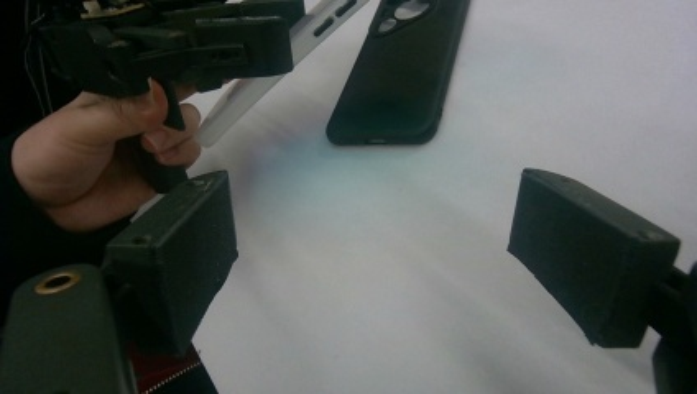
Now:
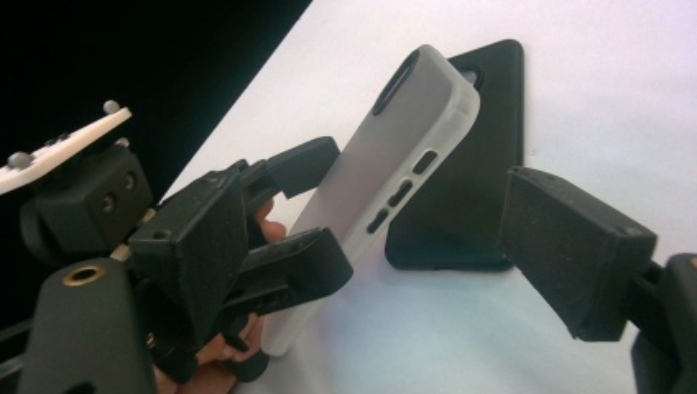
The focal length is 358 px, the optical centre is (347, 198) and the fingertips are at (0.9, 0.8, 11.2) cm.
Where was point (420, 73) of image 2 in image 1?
out of view
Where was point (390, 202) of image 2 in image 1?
[336, 12]
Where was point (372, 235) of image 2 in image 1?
[317, 38]
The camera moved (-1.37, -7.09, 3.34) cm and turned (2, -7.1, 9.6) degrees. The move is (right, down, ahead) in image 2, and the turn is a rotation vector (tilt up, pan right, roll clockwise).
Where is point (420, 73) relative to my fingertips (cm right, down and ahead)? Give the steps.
In image 1: out of view, so can't triangulate
Depth by eye ≈ 13.1 cm
Right of the camera = (x − centre x) × depth / focal length = (420 − 347) × 13.1 / 358 = 2.7 cm
Down from the camera = (y − centre y) × depth / focal length = (73 − 198) × 13.1 / 358 = -4.6 cm
Offset = (right, down, depth) − fingertips = (2.7, -4.6, 13.1) − (0.9, 0.8, 11.2) = (1.8, -5.4, 1.9) cm
Between the fingers? no
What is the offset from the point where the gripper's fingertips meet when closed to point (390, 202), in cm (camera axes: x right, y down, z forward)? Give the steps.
In image 1: (336, 12)
Lens distortion: small
With the camera's turn undone = (336, 12) rotated by (-2, 7.1, -9.6) degrees = (351, 28)
Parallax in y = 28 − 202 = -174 px
Pixels from centre = 28 − 198 = -170 px
Depth = (focal length × move down − pixels from centre × move ahead) / parallax = (358 × (-7.09) − (-170) × 3.34) / (-174) = (-2538.22 − (-567.8)) / (-174) = -1970.42 / (-174) = 11.3 cm
Right of the camera = (x − centre x) × depth / focal length = (390 − 347) × 11.3 / 358 = 1.4 cm
Down from the camera = (y − centre y) × depth / focal length = (202 − 198) × 11.3 / 358 = 0.1 cm
Offset = (right, down, depth) − fingertips = (1.4, 0.1, 11.3) − (0.9, 0.8, 11.2) = (0.5, -0.7, 0.1) cm
Between the fingers? yes
